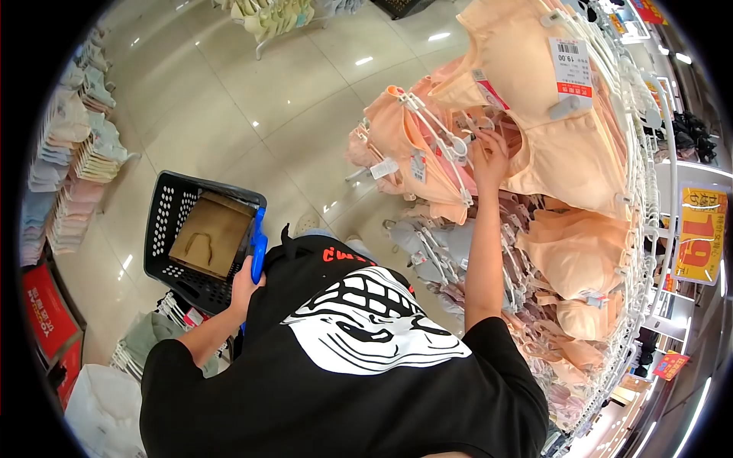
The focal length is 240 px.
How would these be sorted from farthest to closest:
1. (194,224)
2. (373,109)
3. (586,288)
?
(194,224)
(373,109)
(586,288)

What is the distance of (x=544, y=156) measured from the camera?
26.7 cm

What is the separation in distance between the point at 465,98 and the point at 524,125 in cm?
10.3

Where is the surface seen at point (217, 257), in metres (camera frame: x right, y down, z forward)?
(-0.644, 0.049, 0.763)

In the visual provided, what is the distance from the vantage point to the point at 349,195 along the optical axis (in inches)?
53.94

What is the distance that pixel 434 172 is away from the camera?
49.5 centimetres

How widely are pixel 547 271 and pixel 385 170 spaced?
479mm

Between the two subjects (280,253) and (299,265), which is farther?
(280,253)

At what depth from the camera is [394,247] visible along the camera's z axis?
1.473 m

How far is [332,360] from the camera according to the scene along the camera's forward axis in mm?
175

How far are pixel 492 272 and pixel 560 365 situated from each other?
0.431 metres

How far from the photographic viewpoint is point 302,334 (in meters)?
0.186

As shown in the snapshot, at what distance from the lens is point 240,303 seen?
0.339 meters

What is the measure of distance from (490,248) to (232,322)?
0.450 metres

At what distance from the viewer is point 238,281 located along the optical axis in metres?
0.357

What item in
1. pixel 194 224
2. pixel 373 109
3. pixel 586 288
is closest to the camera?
pixel 586 288

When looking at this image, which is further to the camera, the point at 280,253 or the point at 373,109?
the point at 373,109

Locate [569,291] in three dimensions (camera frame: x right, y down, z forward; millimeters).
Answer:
(358, 89, 338)

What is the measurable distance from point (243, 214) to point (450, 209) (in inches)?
34.21

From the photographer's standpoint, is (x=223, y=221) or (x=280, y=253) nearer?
(x=280, y=253)

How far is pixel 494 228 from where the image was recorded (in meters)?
0.373

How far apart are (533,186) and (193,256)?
1.080 meters

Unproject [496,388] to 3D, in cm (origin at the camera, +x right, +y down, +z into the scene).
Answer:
(11.7, 14.7, 18.7)
